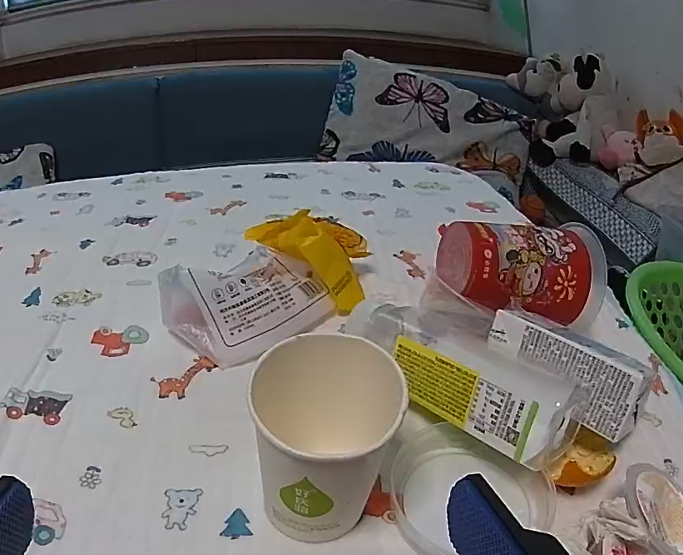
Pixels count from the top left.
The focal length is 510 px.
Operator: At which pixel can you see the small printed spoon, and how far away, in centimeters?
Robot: Can't see any small printed spoon
